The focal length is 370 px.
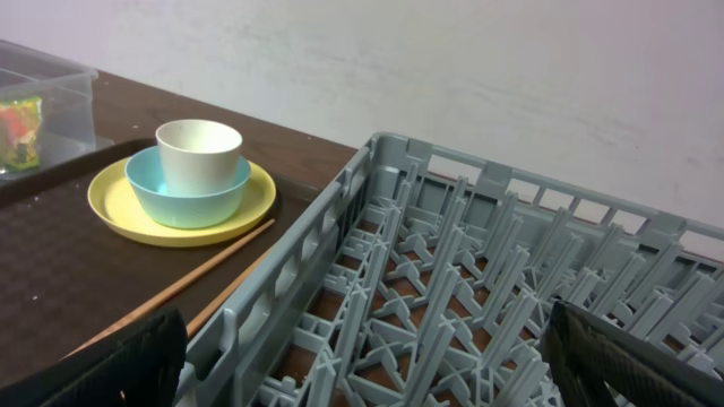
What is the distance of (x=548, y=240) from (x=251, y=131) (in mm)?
469

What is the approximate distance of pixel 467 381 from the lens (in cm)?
27.1

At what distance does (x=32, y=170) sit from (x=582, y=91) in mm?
674

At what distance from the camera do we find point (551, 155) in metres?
0.541

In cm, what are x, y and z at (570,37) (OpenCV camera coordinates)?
(27.7, -21.5, 47.5)

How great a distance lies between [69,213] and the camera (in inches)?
14.02

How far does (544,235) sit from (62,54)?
95.1 centimetres

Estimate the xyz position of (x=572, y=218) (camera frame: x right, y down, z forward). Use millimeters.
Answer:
(241, 19, 411)

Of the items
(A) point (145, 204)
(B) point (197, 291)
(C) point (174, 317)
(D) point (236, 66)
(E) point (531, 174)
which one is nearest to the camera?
(C) point (174, 317)

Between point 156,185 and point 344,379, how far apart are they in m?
0.271

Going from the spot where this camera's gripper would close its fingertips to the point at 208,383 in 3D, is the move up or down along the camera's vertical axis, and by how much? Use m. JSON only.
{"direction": "down", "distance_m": 0.050}

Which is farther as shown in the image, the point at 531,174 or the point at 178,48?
the point at 178,48

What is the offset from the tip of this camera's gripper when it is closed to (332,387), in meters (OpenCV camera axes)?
(-0.012, 0.052, 0.076)

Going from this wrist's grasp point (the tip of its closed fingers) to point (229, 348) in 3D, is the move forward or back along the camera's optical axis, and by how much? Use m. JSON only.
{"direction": "forward", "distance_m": 0.087}

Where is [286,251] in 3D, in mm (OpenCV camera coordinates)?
(-45, 31, 228)

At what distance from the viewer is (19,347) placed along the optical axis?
23.9 centimetres

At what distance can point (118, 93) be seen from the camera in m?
0.648

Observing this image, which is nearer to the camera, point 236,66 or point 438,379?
point 438,379

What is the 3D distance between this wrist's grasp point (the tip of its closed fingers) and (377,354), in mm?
191

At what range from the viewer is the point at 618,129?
1.642 feet

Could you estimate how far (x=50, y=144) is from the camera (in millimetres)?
399

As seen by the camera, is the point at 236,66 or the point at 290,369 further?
the point at 236,66

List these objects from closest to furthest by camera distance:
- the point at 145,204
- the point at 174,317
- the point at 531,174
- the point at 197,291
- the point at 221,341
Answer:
the point at 174,317
the point at 221,341
the point at 197,291
the point at 145,204
the point at 531,174

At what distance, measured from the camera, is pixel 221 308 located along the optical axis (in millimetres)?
179

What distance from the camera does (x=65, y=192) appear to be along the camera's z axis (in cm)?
38.1

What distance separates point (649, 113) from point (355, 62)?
1.358 feet

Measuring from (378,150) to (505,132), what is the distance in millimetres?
231
